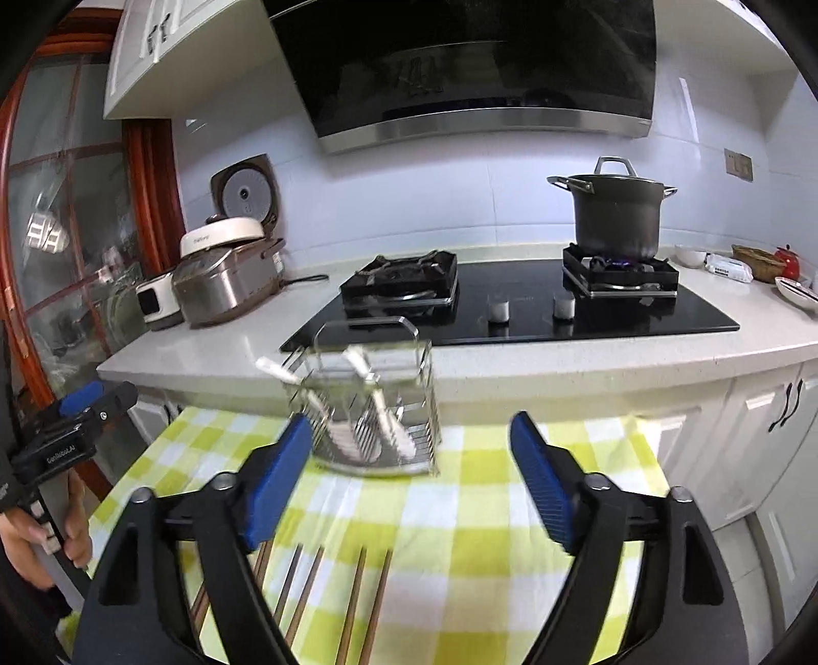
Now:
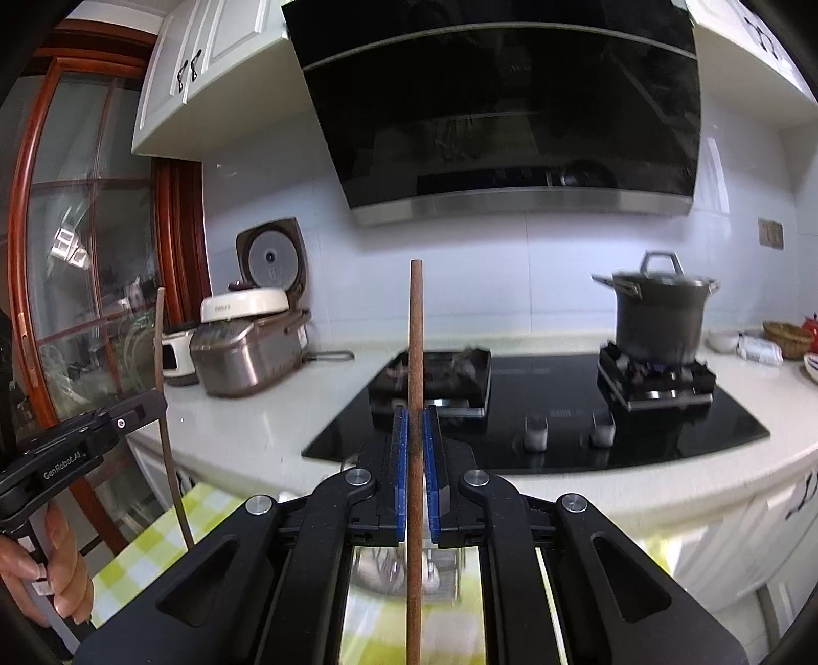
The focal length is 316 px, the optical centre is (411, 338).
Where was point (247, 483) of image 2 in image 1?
[230, 383]
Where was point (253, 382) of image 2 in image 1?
[233, 305]
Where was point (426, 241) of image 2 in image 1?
[391, 164]
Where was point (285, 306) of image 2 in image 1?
[260, 234]
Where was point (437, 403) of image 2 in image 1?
[407, 297]
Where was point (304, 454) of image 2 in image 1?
[282, 349]
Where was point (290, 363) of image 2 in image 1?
[268, 288]
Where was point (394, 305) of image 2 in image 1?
[364, 225]
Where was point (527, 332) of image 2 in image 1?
[494, 243]
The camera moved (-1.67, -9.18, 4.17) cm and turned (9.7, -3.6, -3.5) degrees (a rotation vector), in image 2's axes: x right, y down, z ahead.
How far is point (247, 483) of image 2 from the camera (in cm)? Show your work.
In image 1: (230, 383)
Lens distortion: too large to triangulate
Estimated depth ≈ 40.9 cm
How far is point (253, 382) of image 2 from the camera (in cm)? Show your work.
In image 1: (233, 305)
Lens distortion: too large to triangulate
Estimated depth ≈ 69.5 cm
